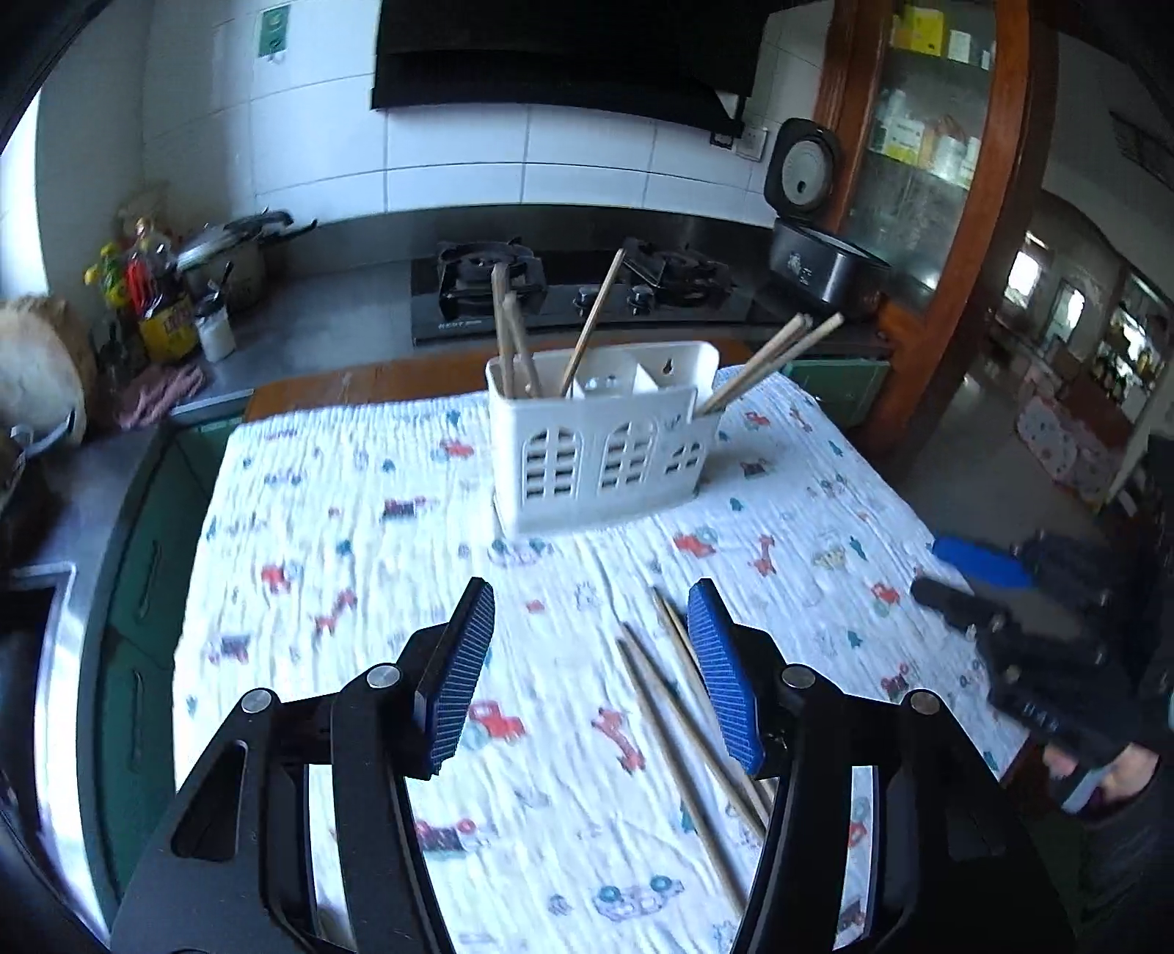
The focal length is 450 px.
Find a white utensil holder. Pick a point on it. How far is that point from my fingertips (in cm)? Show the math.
Where the fingertips would meet: pixel (591, 592), depth ≈ 13.1 cm
White utensil holder: pixel (621, 448), depth ≈ 34.5 cm
Ahead = object depth - fingertip depth = 34.5 - 13.1 = 21.4 cm
Right of the fingertips ≈ 2.2 cm
Down from the fingertips ≈ -5.4 cm
Total distance = √(ahead² + right² + down²) = √(21.4² + 2.2² + (-5.4)²) = 22.2 cm
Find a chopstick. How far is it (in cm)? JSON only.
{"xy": [609, 279], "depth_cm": 32.2}
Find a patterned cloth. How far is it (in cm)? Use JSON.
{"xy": [348, 528], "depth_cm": 36.6}
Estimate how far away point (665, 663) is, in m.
0.31
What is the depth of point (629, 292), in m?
0.87
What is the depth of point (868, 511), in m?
0.46
